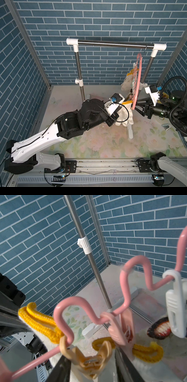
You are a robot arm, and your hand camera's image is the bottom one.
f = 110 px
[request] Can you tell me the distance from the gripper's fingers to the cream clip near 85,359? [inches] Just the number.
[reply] 0.5
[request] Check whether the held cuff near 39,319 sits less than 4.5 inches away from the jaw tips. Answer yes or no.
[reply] yes
